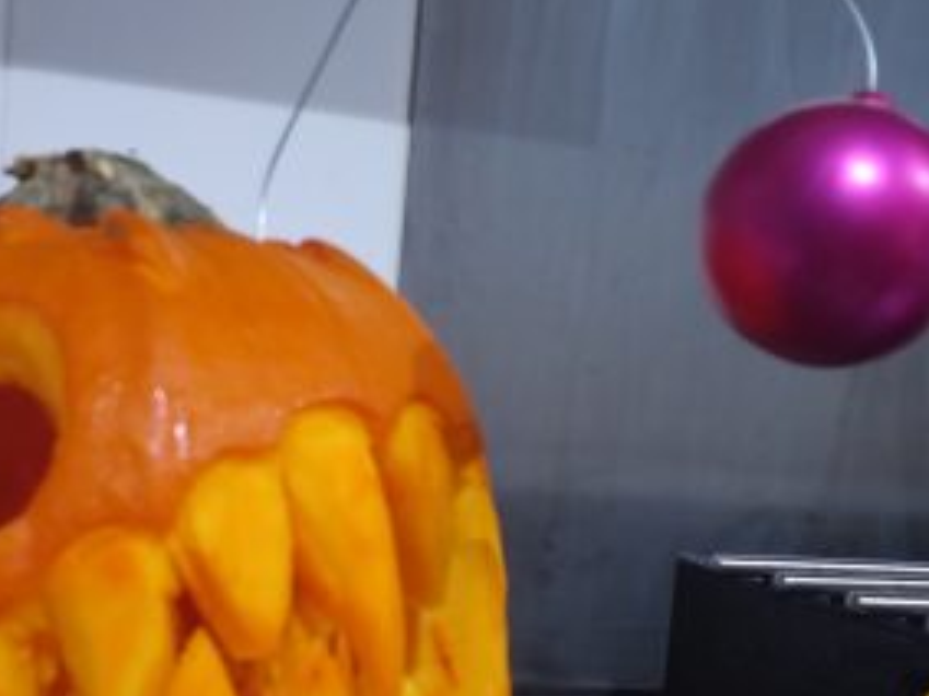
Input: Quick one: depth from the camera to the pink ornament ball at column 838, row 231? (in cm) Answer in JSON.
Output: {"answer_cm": 47.4}
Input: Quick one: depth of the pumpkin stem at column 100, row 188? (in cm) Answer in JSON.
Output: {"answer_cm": 52.4}
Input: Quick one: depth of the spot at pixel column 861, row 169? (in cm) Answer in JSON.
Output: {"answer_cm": 47.5}
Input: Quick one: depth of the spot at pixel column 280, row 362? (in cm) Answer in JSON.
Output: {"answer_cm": 48.8}
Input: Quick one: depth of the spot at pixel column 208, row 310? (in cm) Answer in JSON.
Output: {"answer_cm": 48.9}
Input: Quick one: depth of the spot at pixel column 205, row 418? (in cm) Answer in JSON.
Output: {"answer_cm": 47.4}
